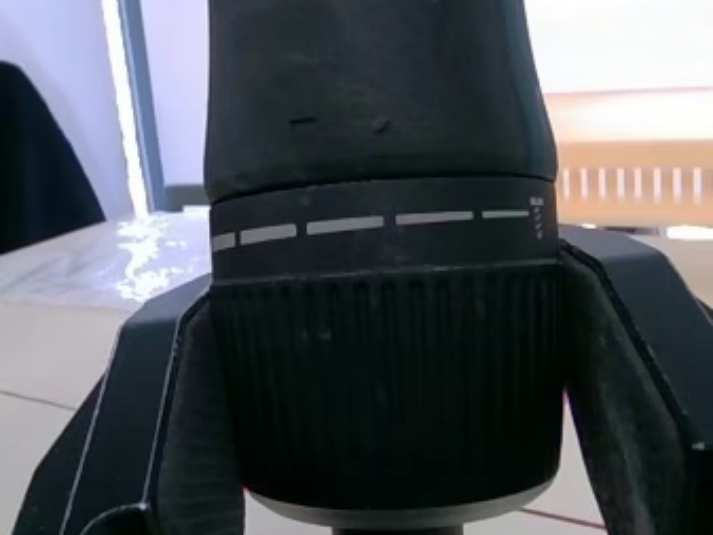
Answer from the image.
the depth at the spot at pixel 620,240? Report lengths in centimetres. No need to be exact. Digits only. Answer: 9
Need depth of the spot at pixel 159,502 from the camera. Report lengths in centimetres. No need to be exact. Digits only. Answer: 6
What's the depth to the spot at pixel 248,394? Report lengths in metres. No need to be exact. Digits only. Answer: 0.08
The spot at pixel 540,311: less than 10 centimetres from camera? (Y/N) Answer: Y
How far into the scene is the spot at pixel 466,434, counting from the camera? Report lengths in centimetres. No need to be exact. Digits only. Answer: 8
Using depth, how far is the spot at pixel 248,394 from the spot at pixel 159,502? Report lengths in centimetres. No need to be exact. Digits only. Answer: 2
